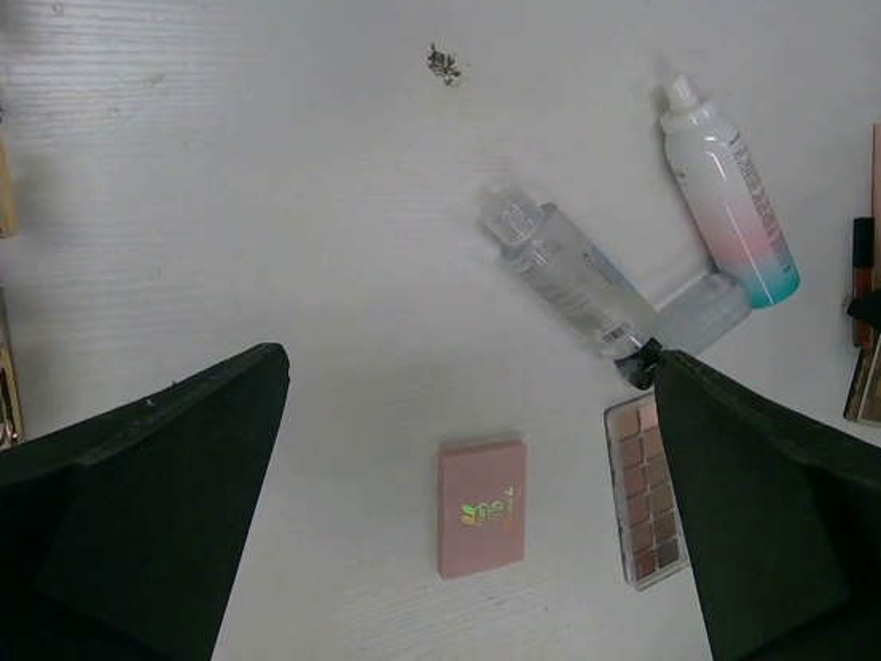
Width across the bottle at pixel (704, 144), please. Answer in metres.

about 0.041 m

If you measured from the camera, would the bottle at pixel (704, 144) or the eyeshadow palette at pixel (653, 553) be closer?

the bottle

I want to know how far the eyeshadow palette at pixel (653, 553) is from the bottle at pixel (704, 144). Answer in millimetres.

about 271 mm

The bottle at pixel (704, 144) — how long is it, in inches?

about 6.0 in

